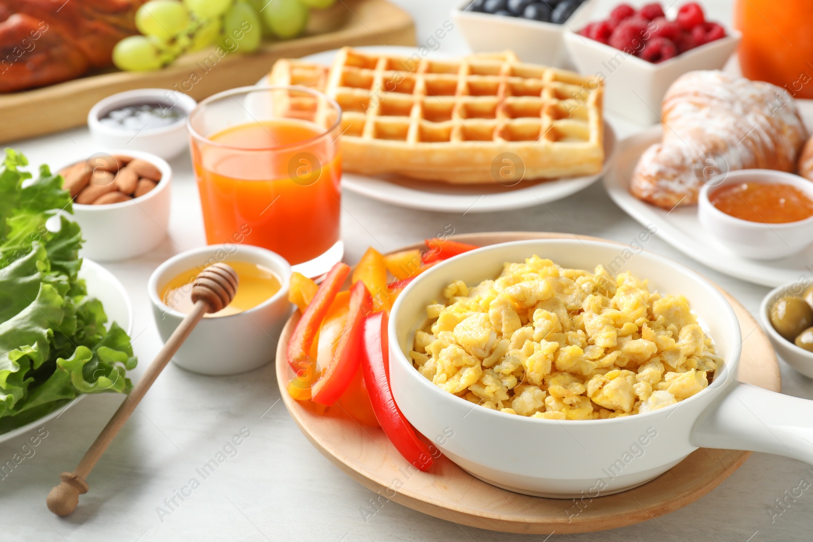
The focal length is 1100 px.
Q: How wide is the glass of orange juice located at (271, 172), so I know how far to open the claw? Answer in a sentence.
A: To fit around the glass of orange juice located at (271, 172), the fingers should spread 8.4cm.
Q: How wide is the croissant with powdered sugar located at (717, 135), so I know how far to open the claw? Answer in a sentence.
A: To fit around the croissant with powdered sugar located at (717, 135), the fingers should spread 6.6cm.
Q: What distance separates the white plate under waffle located at (457, 192) from the camera? Answer in a sentence.
A: In camera coordinates, the white plate under waffle located at (457, 192) has a depth of 69.3cm.
Q: Estimate the camera's range to the wooden honey dipper located at (206, 301). Answer in a sentence.
A: The z-distance from the camera to the wooden honey dipper located at (206, 301) is 54.1cm.
